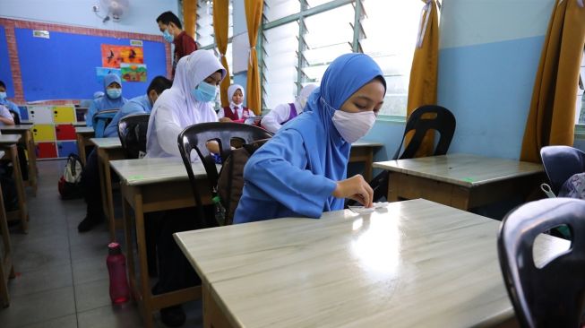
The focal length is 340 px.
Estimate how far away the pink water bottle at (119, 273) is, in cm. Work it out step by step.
Endpoints: (112, 242), (121, 305)
Physical size ≈ 33.4 cm
Apparent size = √((121 - 112)² + (305 - 242)²) = 64 px
Depth = focal length · physical size / apparent size = 340 · 33.4 / 64 = 177.4 cm
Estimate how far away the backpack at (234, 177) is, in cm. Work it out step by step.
Endpoints: (257, 140), (220, 225)
Physical size ≈ 34.3 cm
Apparent size = √((257 - 220)² + (225 - 140)²) = 93 px
Depth = focal length · physical size / apparent size = 340 · 34.3 / 93 = 125.4 cm
